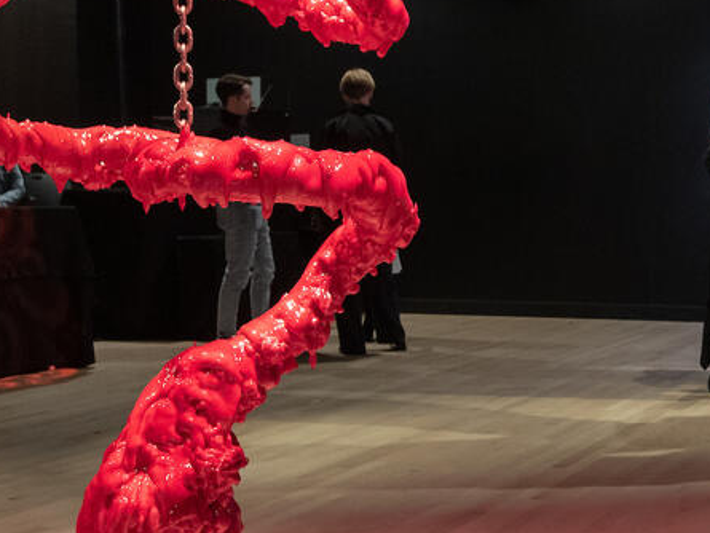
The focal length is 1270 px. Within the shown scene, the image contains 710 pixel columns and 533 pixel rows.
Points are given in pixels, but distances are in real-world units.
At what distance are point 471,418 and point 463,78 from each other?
491cm

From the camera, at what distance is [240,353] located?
83.2 inches

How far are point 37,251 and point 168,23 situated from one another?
15.8 ft

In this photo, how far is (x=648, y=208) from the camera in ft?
27.9

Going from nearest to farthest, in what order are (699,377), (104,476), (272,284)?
(104,476), (699,377), (272,284)

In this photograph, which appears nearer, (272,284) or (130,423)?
(130,423)

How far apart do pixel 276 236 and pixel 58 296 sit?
154cm

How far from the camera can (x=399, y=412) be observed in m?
5.02

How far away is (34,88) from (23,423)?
4.99 meters

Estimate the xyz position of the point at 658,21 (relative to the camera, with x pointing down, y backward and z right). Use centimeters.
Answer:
(-168, -845, 205)

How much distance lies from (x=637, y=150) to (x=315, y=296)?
6.73 m

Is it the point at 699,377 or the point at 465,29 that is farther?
the point at 465,29

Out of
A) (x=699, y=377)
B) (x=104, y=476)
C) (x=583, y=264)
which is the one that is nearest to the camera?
(x=104, y=476)

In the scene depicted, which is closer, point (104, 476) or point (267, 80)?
point (104, 476)

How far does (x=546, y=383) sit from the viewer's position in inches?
225

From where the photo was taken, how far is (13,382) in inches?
244

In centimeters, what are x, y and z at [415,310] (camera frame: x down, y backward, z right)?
(32, -950, 46)

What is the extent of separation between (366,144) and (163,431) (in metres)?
4.33

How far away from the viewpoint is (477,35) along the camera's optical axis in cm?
923

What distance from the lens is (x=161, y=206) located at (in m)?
7.67

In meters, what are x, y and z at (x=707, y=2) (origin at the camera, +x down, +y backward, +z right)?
(-1.79, -8.24, 2.34)

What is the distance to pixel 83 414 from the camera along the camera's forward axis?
5249 mm

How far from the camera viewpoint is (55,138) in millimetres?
1964
